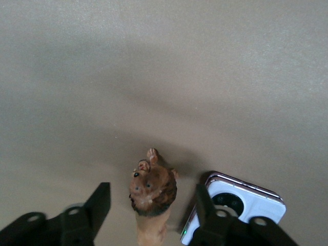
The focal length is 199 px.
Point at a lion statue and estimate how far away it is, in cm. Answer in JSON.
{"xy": [151, 190], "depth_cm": 12.4}
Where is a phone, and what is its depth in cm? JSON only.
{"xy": [241, 204], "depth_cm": 17.0}
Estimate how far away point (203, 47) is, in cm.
15.7
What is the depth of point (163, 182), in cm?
13.0
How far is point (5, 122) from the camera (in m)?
0.206
